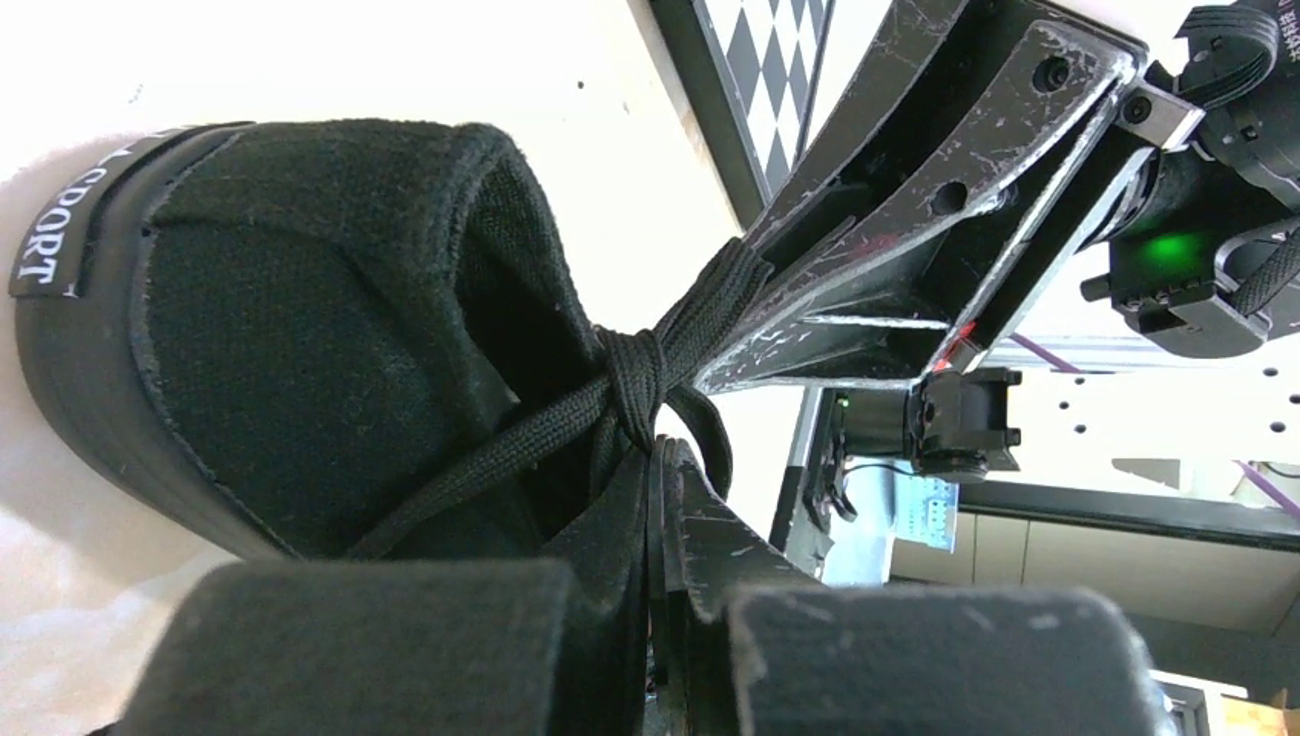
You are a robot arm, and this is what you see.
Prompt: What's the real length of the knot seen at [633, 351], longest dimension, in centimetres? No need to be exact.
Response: 2 cm

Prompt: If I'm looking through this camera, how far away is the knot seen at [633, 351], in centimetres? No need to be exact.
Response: 12 cm

